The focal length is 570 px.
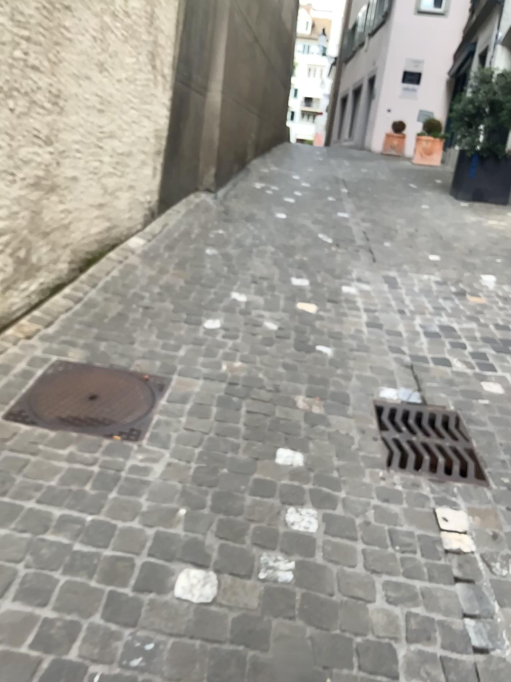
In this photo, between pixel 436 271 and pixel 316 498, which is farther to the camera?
pixel 436 271

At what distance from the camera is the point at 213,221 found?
4.90 meters

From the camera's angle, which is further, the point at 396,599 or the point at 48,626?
the point at 396,599

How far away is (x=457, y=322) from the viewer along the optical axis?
11.3 ft

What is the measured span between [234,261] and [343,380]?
1.60 meters

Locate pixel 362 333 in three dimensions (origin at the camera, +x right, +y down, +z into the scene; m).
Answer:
(0.60, 0.00, 3.18)

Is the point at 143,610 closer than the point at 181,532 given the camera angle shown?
Yes

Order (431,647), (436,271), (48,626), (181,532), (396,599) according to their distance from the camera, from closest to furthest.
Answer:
1. (48,626)
2. (431,647)
3. (396,599)
4. (181,532)
5. (436,271)

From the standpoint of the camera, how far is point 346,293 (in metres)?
3.73

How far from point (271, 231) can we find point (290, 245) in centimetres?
35

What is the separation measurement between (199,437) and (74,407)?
491mm

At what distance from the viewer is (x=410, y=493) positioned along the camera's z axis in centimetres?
198

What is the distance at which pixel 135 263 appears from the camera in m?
3.64

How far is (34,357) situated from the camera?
2.49 metres

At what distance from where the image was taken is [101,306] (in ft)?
9.93

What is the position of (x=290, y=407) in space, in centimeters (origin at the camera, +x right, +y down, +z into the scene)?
(15, 30, 237)

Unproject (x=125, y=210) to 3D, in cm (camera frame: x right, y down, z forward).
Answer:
(-87, -83, 387)

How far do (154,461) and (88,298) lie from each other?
4.66 feet

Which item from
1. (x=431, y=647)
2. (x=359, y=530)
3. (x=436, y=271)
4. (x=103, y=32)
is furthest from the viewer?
(x=436, y=271)

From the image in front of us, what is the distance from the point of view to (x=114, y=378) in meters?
2.40

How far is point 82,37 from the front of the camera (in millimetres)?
2896

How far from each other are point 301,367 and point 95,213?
5.14 feet

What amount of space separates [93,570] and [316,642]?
0.59 m
